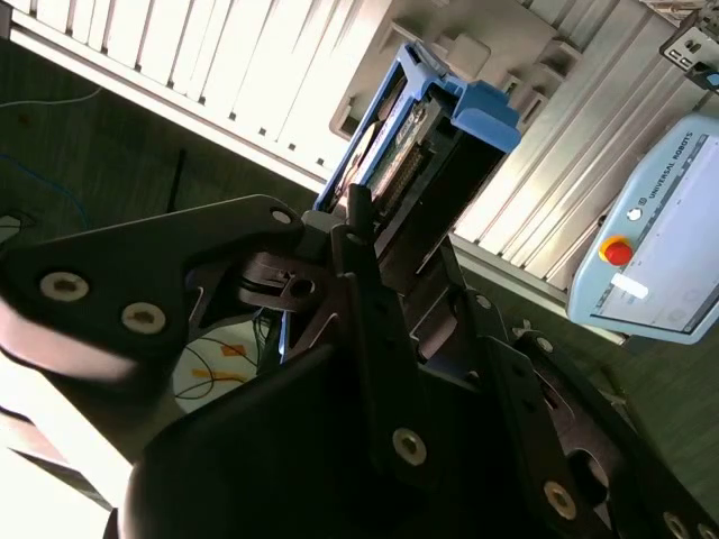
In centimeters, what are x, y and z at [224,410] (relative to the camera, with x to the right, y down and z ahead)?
(-2.0, 2.1, 6.6)

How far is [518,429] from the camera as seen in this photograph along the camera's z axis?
0.263 feet

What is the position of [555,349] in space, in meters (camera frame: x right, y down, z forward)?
(0.054, 0.023, 0.122)

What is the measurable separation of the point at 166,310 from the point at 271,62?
50.2 centimetres

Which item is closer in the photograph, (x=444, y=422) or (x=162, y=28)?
(x=444, y=422)

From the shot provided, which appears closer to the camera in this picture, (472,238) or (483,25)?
(483,25)

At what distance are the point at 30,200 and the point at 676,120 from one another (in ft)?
6.01

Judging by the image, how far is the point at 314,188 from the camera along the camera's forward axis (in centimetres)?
57.7

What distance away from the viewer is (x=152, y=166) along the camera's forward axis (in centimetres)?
144.5

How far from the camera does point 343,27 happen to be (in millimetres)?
485

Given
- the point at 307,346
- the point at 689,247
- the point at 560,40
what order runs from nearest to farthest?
1. the point at 307,346
2. the point at 560,40
3. the point at 689,247

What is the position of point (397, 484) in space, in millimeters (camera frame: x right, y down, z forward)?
(5, 31, 62)

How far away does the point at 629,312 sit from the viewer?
2.024 feet

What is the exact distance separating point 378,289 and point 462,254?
536mm

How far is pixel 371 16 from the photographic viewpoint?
478 millimetres

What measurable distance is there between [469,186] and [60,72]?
1.60 meters

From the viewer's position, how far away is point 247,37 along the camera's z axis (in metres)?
0.49

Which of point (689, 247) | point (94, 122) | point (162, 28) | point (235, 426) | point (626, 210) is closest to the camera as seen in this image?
point (235, 426)

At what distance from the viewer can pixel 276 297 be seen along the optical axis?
11.0cm

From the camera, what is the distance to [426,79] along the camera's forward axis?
0.473ft

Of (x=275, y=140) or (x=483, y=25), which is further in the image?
(x=275, y=140)

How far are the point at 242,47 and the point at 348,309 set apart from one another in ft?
1.64

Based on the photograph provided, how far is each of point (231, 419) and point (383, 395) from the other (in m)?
0.02
